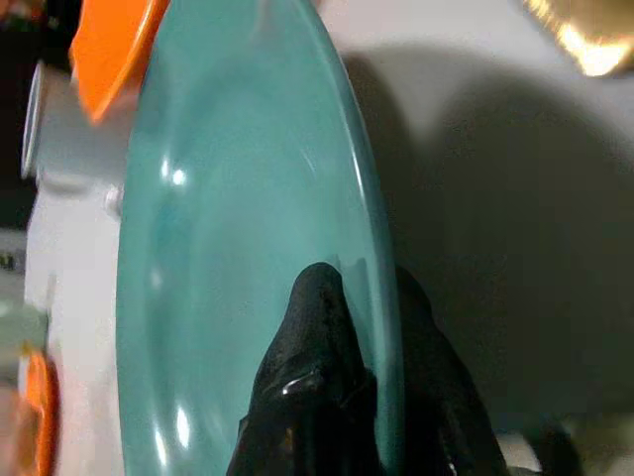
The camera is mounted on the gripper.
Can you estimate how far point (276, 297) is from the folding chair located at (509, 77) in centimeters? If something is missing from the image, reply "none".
none
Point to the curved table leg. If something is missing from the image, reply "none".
none
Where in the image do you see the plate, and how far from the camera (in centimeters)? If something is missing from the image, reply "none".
(229, 198), 15.6 cm
